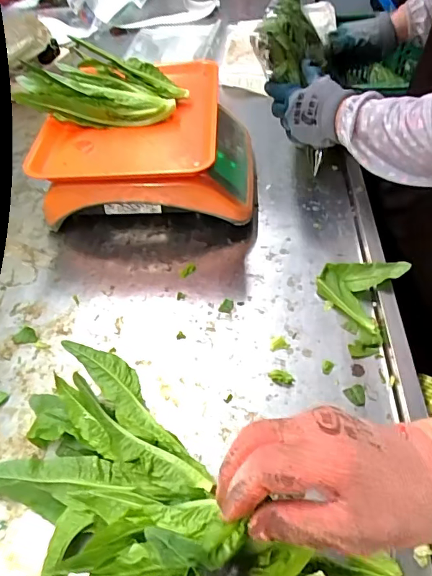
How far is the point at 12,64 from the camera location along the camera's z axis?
35.54 inches

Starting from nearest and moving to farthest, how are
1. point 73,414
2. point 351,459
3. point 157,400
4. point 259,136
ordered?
point 351,459 → point 73,414 → point 157,400 → point 259,136

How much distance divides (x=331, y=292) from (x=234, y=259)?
0.443ft

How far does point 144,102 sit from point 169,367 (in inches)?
13.70

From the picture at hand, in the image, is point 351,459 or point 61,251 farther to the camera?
point 61,251

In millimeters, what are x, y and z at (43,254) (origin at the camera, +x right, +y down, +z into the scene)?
(-235, -46, 624)

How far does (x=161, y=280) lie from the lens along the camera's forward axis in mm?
589

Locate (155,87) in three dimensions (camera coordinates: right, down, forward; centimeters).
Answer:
(-8.2, -27.2, 62.4)

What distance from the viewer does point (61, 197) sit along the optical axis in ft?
1.98

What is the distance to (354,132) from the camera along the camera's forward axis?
1.834 feet

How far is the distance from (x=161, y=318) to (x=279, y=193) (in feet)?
0.91

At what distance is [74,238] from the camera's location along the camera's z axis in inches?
25.56

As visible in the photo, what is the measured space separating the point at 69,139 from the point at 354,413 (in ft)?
1.58

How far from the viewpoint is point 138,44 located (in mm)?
1081

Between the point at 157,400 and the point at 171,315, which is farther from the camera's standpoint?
the point at 171,315

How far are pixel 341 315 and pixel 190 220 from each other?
0.25 meters

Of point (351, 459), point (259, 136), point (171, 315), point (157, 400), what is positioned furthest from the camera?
point (259, 136)

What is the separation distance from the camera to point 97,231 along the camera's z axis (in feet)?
2.16

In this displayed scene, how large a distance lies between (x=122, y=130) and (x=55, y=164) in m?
0.10

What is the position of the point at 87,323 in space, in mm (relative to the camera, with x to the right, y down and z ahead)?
(-154, 42, 550)

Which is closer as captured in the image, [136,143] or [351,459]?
[351,459]

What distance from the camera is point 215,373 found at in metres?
0.50

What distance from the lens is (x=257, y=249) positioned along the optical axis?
0.61 meters
